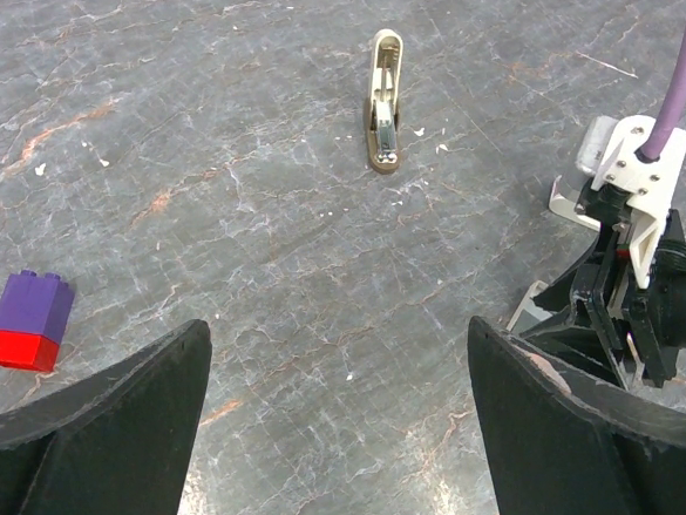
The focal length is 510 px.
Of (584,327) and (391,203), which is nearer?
(584,327)

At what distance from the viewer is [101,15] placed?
457 mm

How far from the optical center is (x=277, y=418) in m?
0.350

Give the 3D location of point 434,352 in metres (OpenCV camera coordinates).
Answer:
(0.069, 0.072, 0.383)

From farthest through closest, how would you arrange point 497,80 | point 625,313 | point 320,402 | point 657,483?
point 497,80 → point 320,402 → point 625,313 → point 657,483

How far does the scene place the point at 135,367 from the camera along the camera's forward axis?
0.104 metres

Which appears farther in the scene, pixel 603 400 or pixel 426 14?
pixel 426 14

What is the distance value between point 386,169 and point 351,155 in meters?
0.033

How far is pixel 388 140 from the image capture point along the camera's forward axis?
0.436 meters

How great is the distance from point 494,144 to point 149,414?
1.396ft

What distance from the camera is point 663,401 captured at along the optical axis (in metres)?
0.393

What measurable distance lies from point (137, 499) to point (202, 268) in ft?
0.977

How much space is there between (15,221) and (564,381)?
40.5cm

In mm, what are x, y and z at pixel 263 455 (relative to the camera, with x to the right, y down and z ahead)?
(-54, 134, 340)

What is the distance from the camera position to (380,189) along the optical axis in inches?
16.90

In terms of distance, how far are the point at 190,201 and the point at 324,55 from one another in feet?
0.626

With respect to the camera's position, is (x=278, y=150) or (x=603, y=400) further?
(x=278, y=150)

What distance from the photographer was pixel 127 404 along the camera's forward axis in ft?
0.298

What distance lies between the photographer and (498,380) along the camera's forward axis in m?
0.119

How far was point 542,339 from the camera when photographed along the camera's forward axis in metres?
0.346

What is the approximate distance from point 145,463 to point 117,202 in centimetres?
33.5

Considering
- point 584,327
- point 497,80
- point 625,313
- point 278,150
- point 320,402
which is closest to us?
point 625,313

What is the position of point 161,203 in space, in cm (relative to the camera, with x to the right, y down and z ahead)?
(-14.2, -4.2, 39.7)
